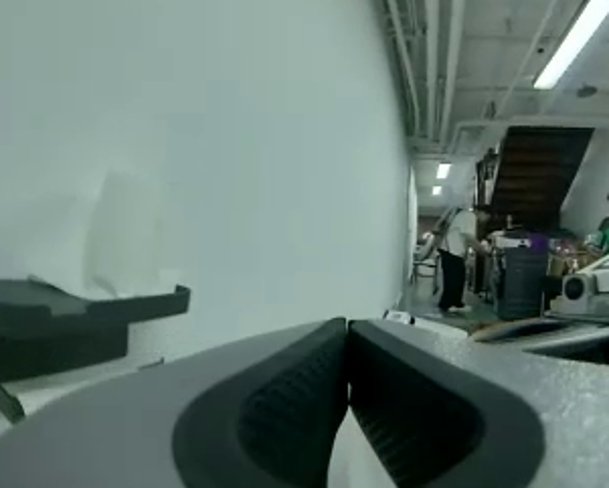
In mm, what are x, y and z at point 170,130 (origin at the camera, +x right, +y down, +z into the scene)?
(-166, -132, 342)

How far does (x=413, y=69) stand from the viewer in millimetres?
2294

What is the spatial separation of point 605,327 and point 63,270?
42.6cm

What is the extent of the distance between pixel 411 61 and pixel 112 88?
2.595 m

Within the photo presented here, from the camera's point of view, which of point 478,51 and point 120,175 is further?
point 478,51

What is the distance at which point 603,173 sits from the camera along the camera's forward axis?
3054 millimetres

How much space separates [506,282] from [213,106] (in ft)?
12.925

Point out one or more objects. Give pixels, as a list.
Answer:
- holder [63,318]

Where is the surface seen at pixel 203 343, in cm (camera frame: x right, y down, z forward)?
(-14.8, 14.8, 45.0)

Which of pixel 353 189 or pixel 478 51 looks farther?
pixel 478 51

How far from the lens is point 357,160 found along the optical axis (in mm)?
1280

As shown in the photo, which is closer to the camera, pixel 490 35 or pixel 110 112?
pixel 110 112

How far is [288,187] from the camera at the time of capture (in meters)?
0.668

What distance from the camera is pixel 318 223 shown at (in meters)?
0.885

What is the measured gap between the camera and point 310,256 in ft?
2.754

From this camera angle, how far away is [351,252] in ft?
4.273

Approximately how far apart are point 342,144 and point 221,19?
72.8 centimetres

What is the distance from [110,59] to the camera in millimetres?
244
